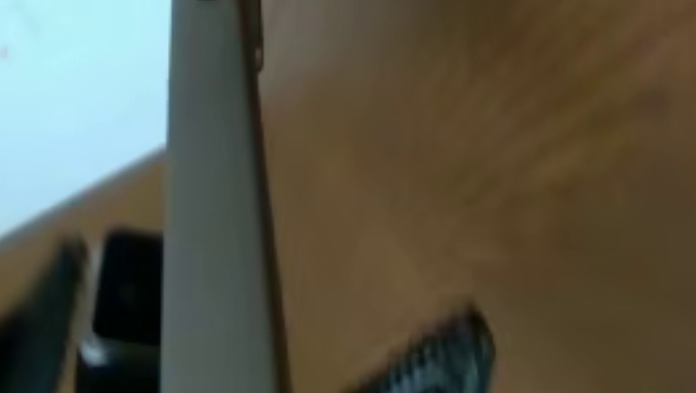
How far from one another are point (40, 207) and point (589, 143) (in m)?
0.730

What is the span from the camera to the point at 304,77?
1.959ft

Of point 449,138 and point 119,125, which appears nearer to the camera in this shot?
point 449,138

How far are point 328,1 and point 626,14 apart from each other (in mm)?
221

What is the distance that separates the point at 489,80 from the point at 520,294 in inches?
5.54

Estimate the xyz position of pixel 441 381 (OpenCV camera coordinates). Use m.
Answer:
(0.022, 0.044, 0.214)

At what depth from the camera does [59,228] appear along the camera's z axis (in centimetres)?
96.6

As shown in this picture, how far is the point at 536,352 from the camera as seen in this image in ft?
1.708

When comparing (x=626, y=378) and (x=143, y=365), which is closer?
(x=143, y=365)

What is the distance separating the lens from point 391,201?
58.6 centimetres

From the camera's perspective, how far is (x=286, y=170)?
2.421 ft

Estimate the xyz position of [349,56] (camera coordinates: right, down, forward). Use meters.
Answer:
(-0.001, -0.084, 0.520)

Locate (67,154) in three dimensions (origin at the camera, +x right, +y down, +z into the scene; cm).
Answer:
(-29.8, -4.5, 87.5)

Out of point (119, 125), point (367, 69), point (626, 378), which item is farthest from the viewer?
point (119, 125)

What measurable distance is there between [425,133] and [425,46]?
0.063 m

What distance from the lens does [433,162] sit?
19.83 inches

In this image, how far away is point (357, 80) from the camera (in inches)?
20.88

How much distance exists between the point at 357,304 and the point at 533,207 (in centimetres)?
35.0

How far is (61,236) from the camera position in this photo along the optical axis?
0.966m

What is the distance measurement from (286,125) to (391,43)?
0.223 meters

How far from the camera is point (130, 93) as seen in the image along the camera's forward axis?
84.0cm

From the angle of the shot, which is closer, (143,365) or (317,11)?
(143,365)

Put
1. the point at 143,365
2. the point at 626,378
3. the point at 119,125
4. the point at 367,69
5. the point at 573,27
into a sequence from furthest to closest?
the point at 119,125, the point at 367,69, the point at 626,378, the point at 573,27, the point at 143,365
